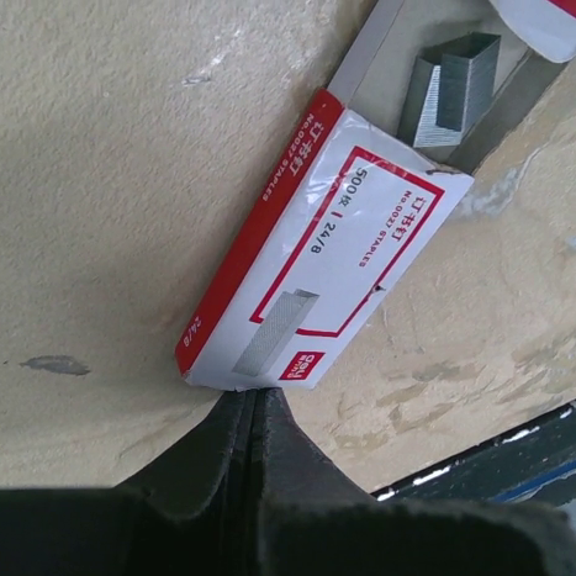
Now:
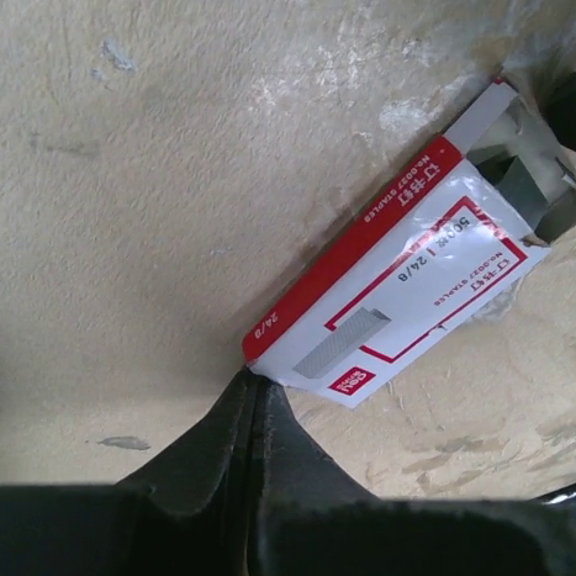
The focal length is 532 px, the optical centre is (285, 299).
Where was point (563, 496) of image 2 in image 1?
[524, 431]
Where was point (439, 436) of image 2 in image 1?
[418, 360]
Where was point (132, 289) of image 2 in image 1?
[72, 129]
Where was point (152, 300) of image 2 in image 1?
[99, 150]
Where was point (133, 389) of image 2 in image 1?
[70, 286]
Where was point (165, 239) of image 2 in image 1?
[121, 52]
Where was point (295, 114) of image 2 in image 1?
out of view
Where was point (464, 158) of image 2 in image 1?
moved
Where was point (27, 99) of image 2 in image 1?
out of view
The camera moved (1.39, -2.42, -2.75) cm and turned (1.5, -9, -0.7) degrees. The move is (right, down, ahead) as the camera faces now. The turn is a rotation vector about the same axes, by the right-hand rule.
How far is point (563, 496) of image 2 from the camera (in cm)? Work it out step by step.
In image 1: (524, 431)
Lens distortion: small
Without the rotation = (524, 431) rotated by (-1.5, 9, 0.7) degrees = (633, 462)
Shift in x = 633 - 563 = 70 px
Pixels from centre = 633 - 285 = 348 px
Depth = (focal length · move right - pixels from centre · move ahead) / shift = (532 · 1.39 - 348 · (-2.75)) / 70 = (739.48 - (-957)) / 70 = 1696.48 / 70 = 24.2 cm
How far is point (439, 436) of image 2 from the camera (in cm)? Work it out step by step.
In image 1: (418, 360)
Lens distortion: small
Without the rotation = (418, 360) rotated by (-1.5, 9, 0.7) degrees = (511, 380)
Shift in x = 511 - 439 = 72 px
Pixels from centre = 511 - 285 = 226 px
Depth = (focal length · move right - pixels from centre · move ahead) / shift = (532 · 1.39 - 226 · (-2.75)) / 72 = (739.48 - (-621.5)) / 72 = 1360.98 / 72 = 18.9 cm
